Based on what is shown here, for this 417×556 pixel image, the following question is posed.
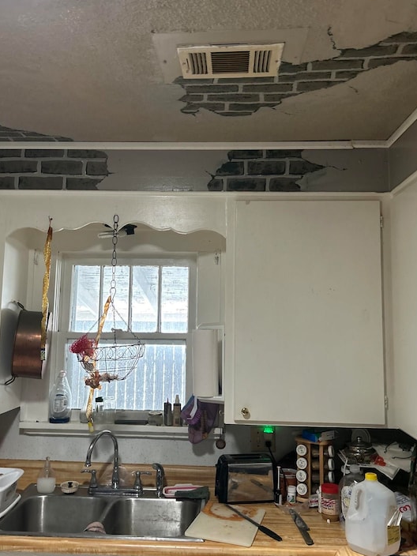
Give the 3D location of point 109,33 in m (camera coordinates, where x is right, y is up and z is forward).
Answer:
(-0.27, 0.68, 1.35)

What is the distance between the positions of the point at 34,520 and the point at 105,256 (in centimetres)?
124

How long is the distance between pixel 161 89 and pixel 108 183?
654 mm

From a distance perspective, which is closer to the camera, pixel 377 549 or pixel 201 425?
pixel 377 549

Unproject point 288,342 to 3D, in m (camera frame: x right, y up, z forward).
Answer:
(0.33, -0.27, 2.09)

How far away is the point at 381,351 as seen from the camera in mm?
2062

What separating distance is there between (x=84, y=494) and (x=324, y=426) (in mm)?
1108

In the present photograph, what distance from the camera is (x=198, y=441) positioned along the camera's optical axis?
2.34 m

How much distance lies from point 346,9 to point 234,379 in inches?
55.7

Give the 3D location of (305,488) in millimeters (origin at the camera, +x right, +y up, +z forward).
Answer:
(415, -902, 2168)

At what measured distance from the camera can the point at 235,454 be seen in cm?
232

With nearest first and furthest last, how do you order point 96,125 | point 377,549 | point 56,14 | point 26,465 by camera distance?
point 56,14 → point 377,549 → point 96,125 → point 26,465

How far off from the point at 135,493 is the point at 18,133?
5.48 ft

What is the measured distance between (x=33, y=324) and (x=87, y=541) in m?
0.95

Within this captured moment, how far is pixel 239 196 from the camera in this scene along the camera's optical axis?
7.14 feet

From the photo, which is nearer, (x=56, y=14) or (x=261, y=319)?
(x=56, y=14)

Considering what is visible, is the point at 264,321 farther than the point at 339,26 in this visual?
Yes

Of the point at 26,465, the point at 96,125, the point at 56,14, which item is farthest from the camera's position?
the point at 26,465

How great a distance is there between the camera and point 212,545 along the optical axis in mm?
1772

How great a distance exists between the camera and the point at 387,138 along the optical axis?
216cm

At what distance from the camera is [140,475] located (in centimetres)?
236

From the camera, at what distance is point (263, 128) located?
2.05 metres

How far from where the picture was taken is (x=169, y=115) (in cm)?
191
